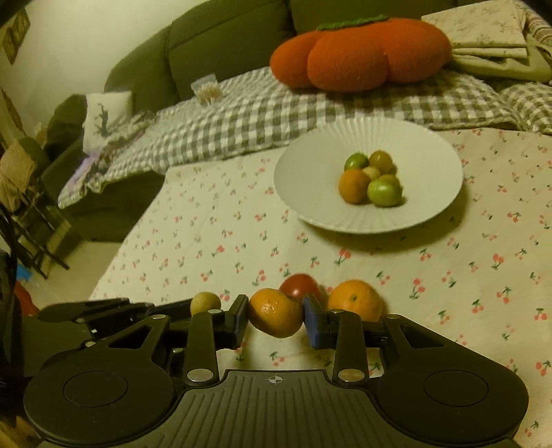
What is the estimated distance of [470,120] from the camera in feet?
0.879

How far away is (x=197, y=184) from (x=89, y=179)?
0.594 metres

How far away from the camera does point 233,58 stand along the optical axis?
2.565 ft

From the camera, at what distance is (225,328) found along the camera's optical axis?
0.097m

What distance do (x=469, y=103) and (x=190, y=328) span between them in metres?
0.452

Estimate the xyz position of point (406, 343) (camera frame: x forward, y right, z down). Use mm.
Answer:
(68, 40, 32)

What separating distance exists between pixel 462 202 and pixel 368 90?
250 millimetres

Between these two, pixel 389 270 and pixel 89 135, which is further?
pixel 89 135

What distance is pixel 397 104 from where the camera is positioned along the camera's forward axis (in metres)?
0.328

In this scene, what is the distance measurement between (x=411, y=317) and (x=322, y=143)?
242mm

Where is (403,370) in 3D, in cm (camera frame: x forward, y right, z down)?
(5.5, 3.3, 3.5)

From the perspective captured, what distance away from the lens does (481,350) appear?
0.429 ft

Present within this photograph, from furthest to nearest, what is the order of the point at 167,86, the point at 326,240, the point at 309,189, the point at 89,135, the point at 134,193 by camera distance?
the point at 89,135 → the point at 167,86 → the point at 134,193 → the point at 309,189 → the point at 326,240

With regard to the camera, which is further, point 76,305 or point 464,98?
point 464,98

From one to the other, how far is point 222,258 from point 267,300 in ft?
0.585

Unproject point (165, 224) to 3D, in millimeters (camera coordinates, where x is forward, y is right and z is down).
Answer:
(394, -182, -22)

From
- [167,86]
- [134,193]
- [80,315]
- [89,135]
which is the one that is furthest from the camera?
[89,135]

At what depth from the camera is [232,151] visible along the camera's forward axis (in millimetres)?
447

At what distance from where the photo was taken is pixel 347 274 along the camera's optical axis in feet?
0.736

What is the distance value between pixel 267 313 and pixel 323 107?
0.363 metres

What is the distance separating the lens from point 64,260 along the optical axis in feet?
4.175

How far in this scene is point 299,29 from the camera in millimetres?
676

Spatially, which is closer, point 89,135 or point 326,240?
point 326,240
